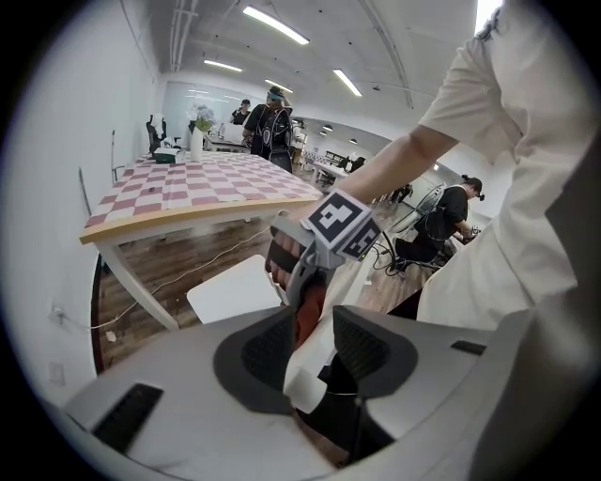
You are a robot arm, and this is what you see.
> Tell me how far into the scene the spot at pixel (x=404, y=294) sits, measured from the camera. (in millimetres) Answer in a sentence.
The spot at pixel (x=404, y=294) appears at a camera distance of 1444 mm.
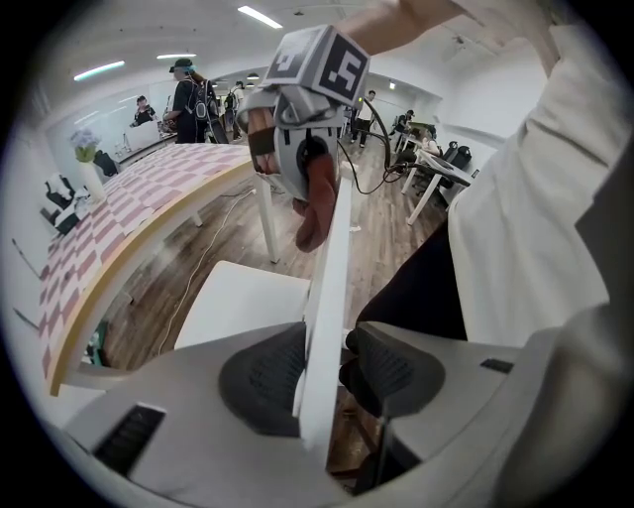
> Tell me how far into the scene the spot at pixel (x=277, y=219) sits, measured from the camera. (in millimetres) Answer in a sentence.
The spot at pixel (x=277, y=219) appears at a camera distance of 1330 mm.
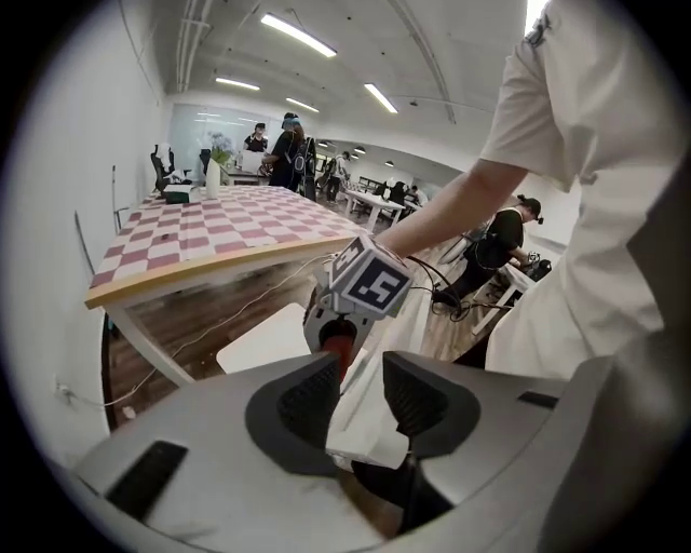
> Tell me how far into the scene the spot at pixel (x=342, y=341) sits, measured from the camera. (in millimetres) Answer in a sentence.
The spot at pixel (x=342, y=341) appears at a camera distance of 211 mm.
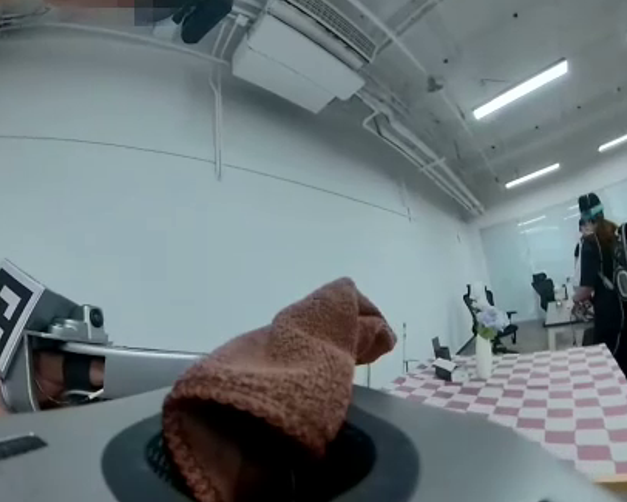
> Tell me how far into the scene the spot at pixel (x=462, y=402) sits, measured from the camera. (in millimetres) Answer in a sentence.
The spot at pixel (x=462, y=402) appears at a camera distance of 721 mm.
